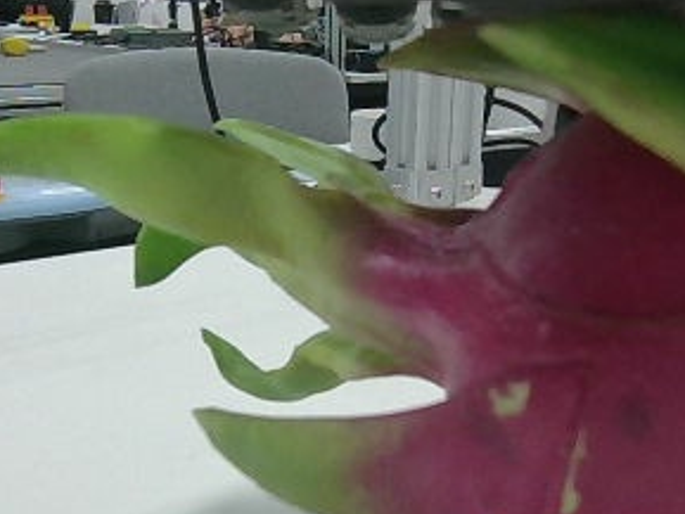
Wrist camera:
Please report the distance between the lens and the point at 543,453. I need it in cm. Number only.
12.9
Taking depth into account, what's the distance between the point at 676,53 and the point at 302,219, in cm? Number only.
6.7
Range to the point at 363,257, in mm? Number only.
156
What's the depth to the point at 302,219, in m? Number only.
0.161
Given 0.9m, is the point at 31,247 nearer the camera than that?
yes
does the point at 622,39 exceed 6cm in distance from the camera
yes
